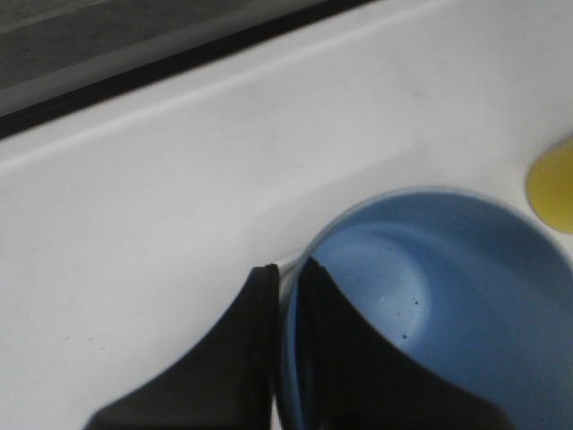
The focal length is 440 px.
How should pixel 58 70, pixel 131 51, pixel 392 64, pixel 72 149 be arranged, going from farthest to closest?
pixel 392 64 → pixel 72 149 → pixel 131 51 → pixel 58 70

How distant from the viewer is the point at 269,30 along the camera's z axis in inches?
12.91

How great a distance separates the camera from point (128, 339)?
0.262m

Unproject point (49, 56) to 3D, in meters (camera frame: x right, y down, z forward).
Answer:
(-0.123, -0.071, 0.229)

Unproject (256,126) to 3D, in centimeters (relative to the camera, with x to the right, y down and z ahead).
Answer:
(-2.2, -4.8, 30.7)

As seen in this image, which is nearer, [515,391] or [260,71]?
[515,391]

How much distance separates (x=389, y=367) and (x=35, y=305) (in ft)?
0.839

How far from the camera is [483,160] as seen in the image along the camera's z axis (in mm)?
316

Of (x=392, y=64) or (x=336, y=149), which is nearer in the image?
(x=336, y=149)

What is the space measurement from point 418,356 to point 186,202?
0.573 ft

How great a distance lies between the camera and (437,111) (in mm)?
323

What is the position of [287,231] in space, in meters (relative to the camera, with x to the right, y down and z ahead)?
(0.000, 0.024, 0.288)

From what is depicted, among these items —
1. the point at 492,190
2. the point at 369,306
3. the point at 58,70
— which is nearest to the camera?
the point at 369,306

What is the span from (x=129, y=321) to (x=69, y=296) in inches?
1.54

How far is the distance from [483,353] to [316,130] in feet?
0.618

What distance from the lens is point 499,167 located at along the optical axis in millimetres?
315

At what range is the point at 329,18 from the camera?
34.2 cm

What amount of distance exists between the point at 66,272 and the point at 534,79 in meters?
0.358

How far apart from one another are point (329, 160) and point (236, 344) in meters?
0.234

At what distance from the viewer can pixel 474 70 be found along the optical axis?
13.21 inches

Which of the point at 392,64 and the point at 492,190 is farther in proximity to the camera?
the point at 392,64

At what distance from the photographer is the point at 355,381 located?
2.63 inches

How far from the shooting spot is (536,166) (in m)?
0.311
